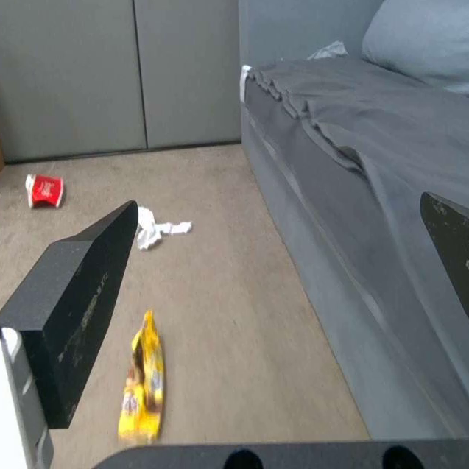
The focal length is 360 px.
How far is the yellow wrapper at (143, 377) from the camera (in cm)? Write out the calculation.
Physical size ≈ 5.9 cm
Endpoints: (128, 375), (163, 381)
Apparent size = √((163 − 128)² + (381 − 375)²) = 36 px
Distance from the camera = focal length × physical size ÷ apparent size = 360 × 5.9 ÷ 36 = 59.0 cm
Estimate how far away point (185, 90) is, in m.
1.333
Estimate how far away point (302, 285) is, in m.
0.783
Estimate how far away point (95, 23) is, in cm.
118.3
